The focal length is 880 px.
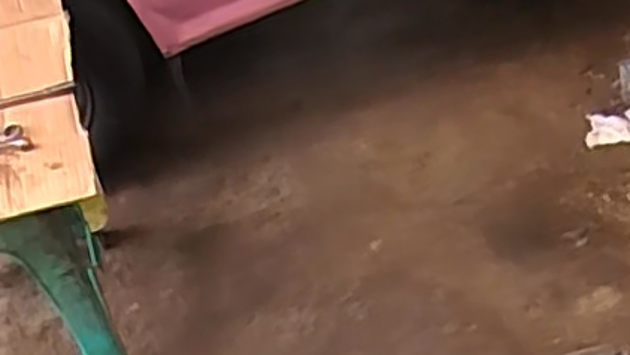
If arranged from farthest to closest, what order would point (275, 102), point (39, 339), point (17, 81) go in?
point (275, 102)
point (39, 339)
point (17, 81)

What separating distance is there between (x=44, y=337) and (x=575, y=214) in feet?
3.153

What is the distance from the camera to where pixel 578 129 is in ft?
5.744

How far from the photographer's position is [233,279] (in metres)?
1.513

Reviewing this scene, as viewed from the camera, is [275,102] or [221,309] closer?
[221,309]

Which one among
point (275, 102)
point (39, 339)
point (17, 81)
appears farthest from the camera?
point (275, 102)

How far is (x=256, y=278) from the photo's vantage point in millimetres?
1519

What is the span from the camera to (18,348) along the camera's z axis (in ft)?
4.686

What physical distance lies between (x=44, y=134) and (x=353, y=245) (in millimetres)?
645

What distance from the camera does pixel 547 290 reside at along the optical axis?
4.936 feet

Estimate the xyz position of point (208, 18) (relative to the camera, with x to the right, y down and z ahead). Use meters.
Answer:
(-0.167, -0.248, 1.367)

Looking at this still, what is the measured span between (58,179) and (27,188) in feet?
0.125

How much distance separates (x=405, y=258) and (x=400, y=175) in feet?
0.590

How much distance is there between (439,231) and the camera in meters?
1.590

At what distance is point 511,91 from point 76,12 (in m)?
0.892

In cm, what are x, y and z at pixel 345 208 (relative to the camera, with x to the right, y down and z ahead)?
(5.5, 5.6, 160.7)

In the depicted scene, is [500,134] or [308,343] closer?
[308,343]

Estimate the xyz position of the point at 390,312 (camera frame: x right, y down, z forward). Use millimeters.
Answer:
(125, 226, 1471)

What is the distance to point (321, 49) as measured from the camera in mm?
1820

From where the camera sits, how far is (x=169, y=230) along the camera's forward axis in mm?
1561

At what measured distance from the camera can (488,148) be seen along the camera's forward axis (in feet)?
5.640

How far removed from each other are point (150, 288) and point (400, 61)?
2.359 ft
